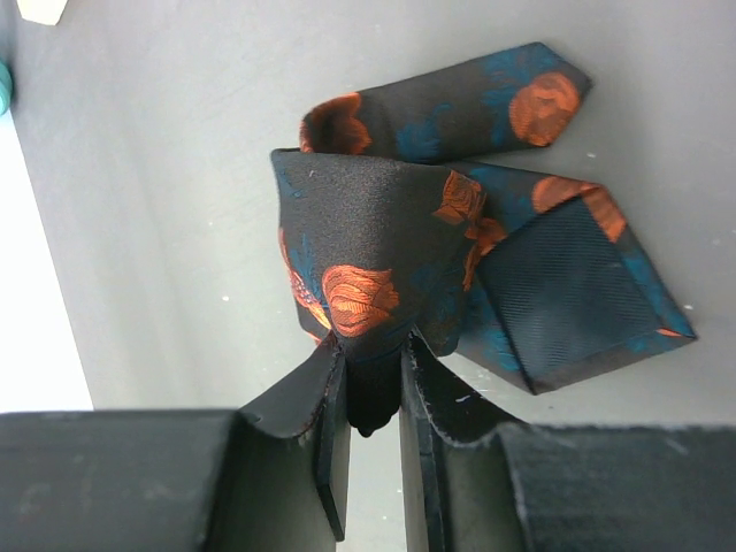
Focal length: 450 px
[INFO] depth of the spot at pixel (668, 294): 0.14 meters
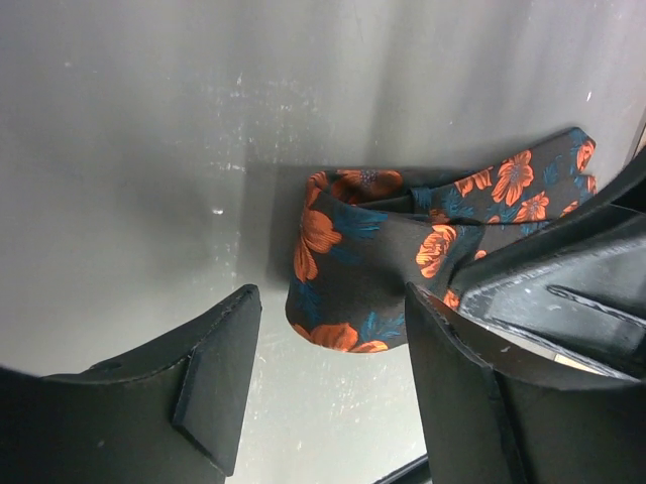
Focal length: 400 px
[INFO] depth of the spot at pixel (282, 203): 0.17 meters
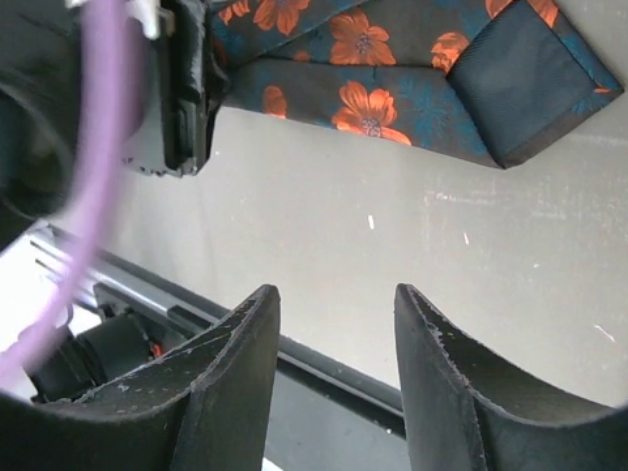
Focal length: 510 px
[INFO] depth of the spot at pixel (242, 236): 0.40 meters
